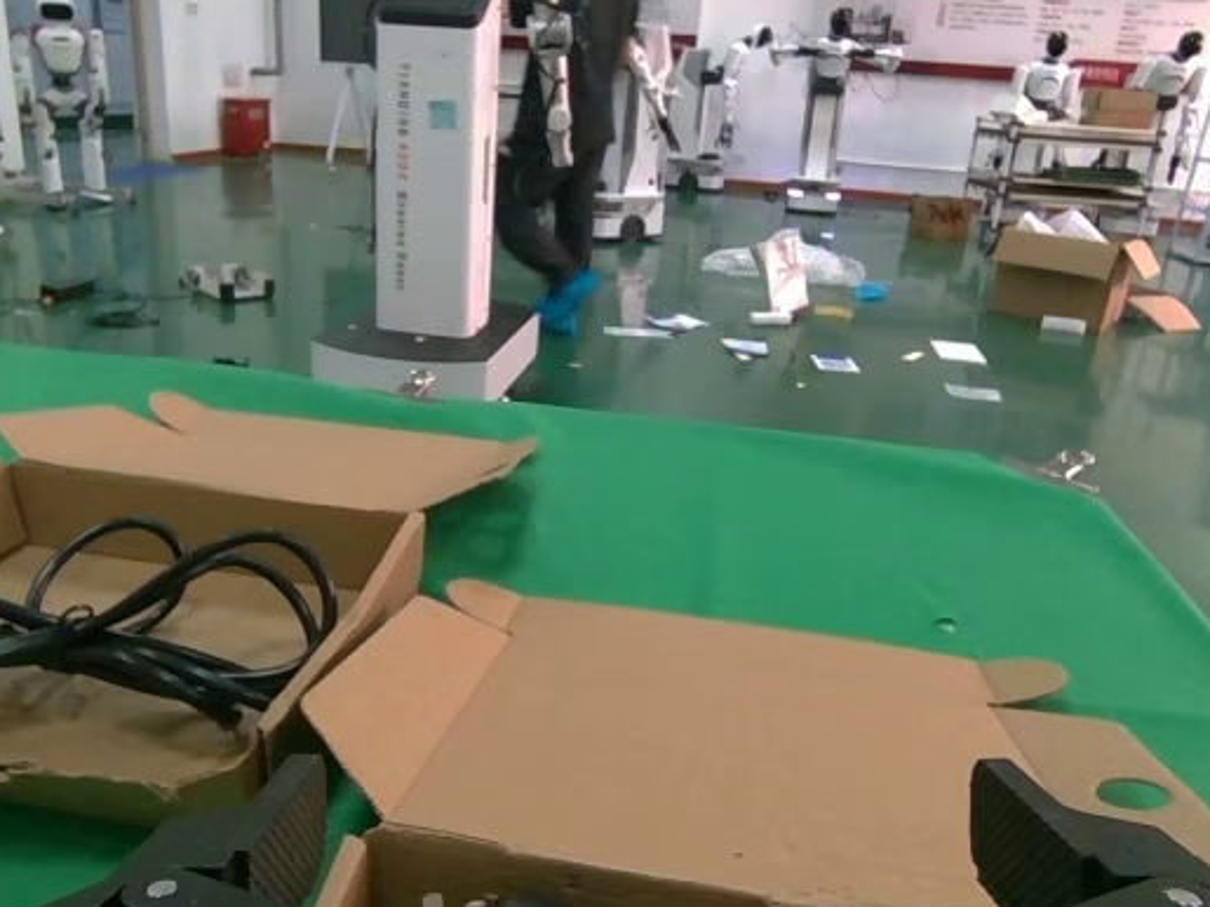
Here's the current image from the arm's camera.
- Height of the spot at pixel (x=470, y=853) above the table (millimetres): 52
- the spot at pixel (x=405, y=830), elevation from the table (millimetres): 56
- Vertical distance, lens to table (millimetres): 285
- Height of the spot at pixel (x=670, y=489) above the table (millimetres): 0
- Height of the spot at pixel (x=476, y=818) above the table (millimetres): 52
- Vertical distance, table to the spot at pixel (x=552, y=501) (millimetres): 0
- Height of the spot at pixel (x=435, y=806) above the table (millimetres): 52
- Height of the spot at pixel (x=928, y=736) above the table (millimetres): 17
